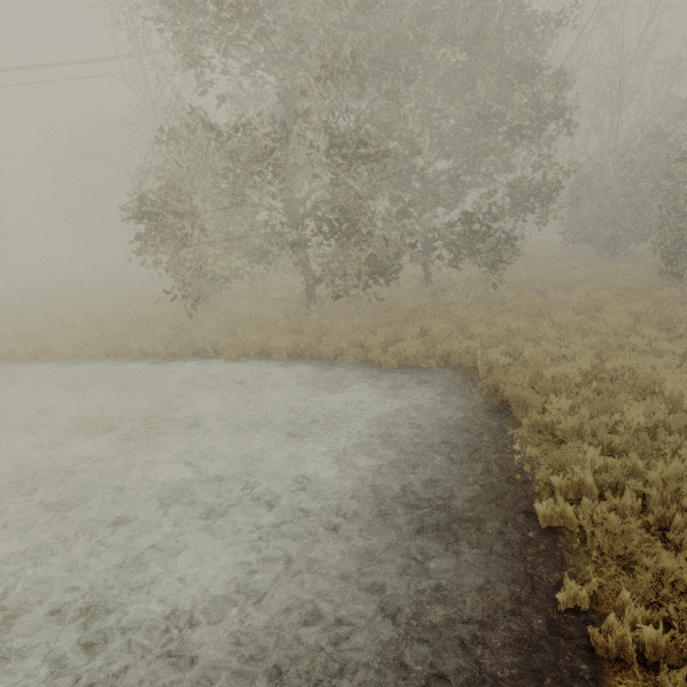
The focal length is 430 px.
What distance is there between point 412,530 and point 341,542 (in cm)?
90

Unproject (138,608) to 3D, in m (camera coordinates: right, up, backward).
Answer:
(-2.24, -2.90, -4.59)

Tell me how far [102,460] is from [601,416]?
28.2 ft

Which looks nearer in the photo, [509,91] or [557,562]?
[557,562]

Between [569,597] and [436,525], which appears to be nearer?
[569,597]

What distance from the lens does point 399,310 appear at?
1530 cm

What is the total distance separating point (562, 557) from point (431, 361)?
20.6 feet

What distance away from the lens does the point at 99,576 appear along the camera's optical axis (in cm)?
511

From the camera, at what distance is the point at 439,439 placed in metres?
7.31

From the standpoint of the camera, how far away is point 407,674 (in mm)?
3623

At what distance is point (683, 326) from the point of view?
11.1 meters

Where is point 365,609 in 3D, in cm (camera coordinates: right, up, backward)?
(22, -270, -427)

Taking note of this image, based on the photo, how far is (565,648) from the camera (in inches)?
145

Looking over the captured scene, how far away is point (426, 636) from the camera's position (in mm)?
3929

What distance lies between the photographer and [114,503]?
6539 mm

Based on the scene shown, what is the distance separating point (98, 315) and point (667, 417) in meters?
19.4

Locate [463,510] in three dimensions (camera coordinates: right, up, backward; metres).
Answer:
(1.56, -2.18, -5.53)

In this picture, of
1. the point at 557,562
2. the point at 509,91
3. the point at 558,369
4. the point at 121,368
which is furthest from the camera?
the point at 509,91

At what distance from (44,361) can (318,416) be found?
1059 cm

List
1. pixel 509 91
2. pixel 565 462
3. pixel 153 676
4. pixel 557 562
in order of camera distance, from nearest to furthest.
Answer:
pixel 153 676
pixel 557 562
pixel 565 462
pixel 509 91

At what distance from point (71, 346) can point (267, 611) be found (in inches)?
512
